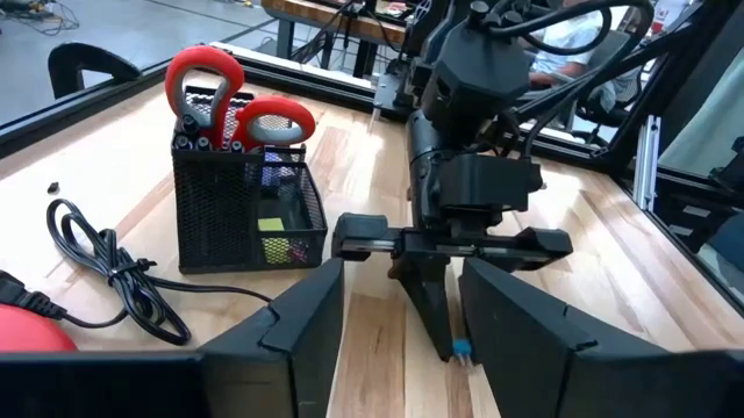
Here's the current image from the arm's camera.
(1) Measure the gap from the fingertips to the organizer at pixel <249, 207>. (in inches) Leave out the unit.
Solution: 6.8
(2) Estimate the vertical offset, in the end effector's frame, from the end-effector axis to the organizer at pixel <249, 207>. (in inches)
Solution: 1.1 down
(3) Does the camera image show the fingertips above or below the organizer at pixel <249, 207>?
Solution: below
